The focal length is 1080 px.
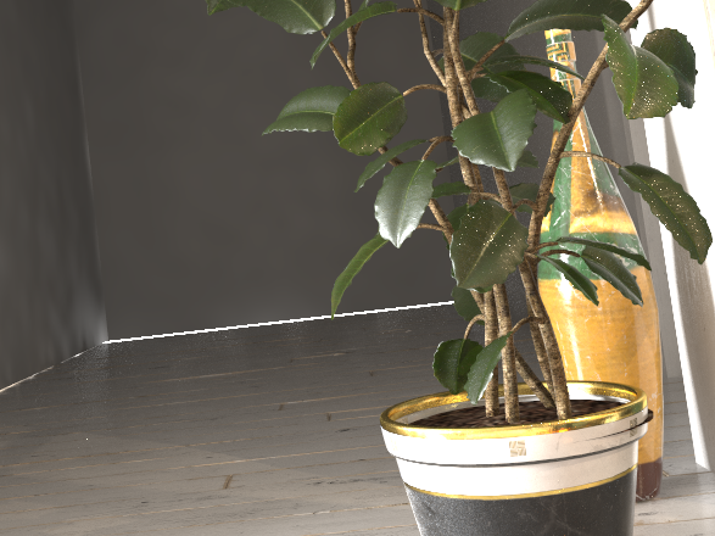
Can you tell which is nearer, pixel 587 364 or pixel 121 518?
pixel 587 364

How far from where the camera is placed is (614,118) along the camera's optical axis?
139 inches

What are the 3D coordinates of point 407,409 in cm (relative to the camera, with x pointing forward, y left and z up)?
(163, -7, -21)

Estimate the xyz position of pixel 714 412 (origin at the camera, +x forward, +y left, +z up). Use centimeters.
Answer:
(220, -69, -27)

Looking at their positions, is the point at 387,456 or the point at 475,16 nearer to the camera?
the point at 387,456

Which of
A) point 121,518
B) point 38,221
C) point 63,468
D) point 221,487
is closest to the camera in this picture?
point 121,518

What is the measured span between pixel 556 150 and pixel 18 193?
4952mm

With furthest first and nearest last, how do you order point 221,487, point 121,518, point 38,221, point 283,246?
point 283,246, point 38,221, point 221,487, point 121,518

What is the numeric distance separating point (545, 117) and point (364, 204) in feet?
11.6

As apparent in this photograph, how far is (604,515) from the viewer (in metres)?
1.42

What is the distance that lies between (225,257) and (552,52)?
5.98m

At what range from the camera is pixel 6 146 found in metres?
5.74

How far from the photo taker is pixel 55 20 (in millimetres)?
7184

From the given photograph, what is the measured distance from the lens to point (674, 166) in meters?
2.20

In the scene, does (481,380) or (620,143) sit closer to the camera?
(481,380)

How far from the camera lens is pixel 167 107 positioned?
25.9 feet

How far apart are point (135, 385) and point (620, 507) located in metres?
3.68

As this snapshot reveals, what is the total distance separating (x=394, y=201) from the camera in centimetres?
141

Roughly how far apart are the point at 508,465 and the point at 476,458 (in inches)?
1.5

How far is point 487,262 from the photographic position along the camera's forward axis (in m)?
1.37

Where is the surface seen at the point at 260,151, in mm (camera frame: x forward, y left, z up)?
(7909, 719, 857)

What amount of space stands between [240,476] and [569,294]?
3.39ft

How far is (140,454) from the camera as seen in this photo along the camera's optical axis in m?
3.12
